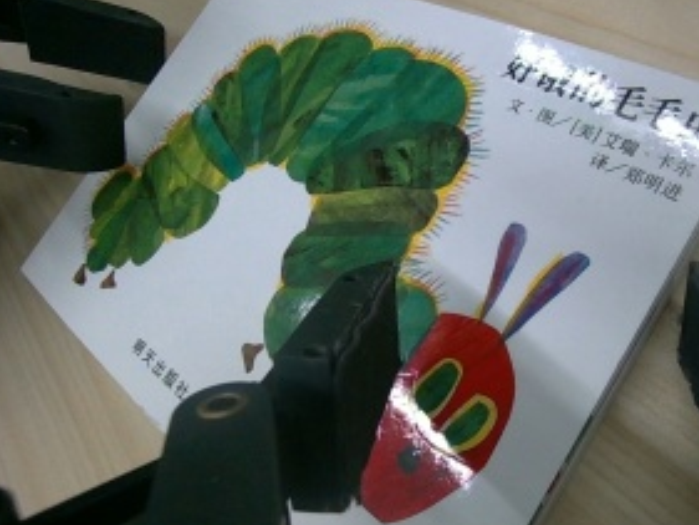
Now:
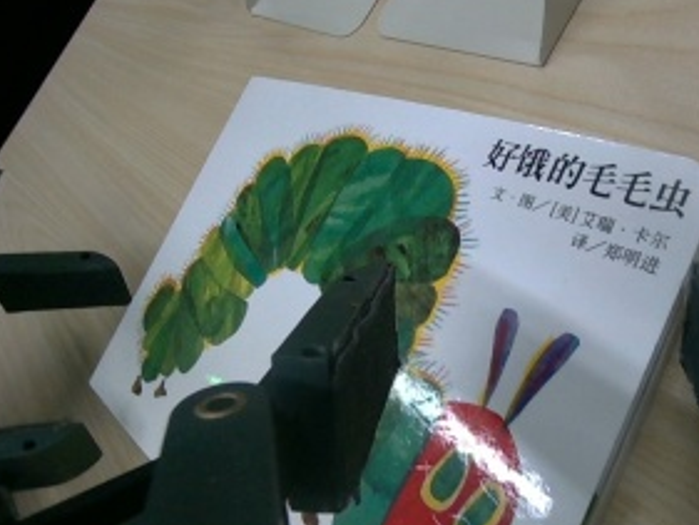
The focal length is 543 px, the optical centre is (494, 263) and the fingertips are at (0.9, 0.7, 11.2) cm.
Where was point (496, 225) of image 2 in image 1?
[510, 137]
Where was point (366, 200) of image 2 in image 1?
[367, 99]
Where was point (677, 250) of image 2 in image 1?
out of view
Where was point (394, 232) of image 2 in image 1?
[395, 135]
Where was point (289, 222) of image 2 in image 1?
[275, 115]
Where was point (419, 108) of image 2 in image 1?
[432, 9]
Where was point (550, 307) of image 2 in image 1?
[562, 224]
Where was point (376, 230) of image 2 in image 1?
[375, 131]
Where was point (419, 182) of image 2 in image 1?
[428, 86]
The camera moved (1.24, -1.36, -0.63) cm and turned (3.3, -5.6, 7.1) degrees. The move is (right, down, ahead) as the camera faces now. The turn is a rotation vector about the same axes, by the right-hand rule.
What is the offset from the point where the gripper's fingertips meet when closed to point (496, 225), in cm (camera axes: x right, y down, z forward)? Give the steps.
Match in image 1: (510, 137)
Lens distortion: small
Corrected for the turn = (510, 137) rotated by (-3.3, 5.6, -7.1) degrees = (549, 165)
Parallax in y = 165 − 225 = -60 px
Pixels from centre = 165 − 263 = -98 px
Depth = (focal length × move down − pixels from centre × move ahead) / parallax = (543 × (-1.36) − (-98) × (-0.63)) / (-60) = (-738.48 − 61.74) / (-60) = -800.22 / (-60) = 13.3 cm
Right of the camera = (x − centre x) × depth / focal length = (496 − 494) × 13.3 / 543 = 0.0 cm
Down from the camera = (y − centre y) × depth / focal length = (225 − 263) × 13.3 / 543 = -0.9 cm
From the fingertips = (right, down, depth) − fingertips = (0.0, -0.9, 13.3) − (0.9, 0.7, 11.2) = (-0.9, -1.6, 2.1) cm
If I closed now, would that point be between the fingertips? no
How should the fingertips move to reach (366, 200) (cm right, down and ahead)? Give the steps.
Match in image 1: (367, 99)
Lens distortion: small
Corrected for the turn = (367, 99) rotated by (-3.3, 5.6, -7.1) degrees = (407, 148)
Parallax in y = 148 − 200 = -52 px
Pixels from centre = 148 − 263 = -115 px
Depth = (focal length × move down − pixels from centre × move ahead) / parallax = (543 × (-1.36) − (-115) × (-0.63)) / (-52) = (-738.48 − 72.45) / (-52) = -810.93 / (-52) = 15.6 cm
Right of the camera = (x − centre x) × depth / focal length = (366 − 494) × 15.6 / 543 = -3.7 cm
Down from the camera = (y − centre y) × depth / focal length = (200 − 263) × 15.6 / 543 = -1.8 cm
From the fingertips = (right, down, depth) − fingertips = (-3.7, -1.8, 15.6) − (0.9, 0.7, 11.2) = (-4.6, -2.5, 4.4) cm
If I closed now, would that point be between the fingertips? no
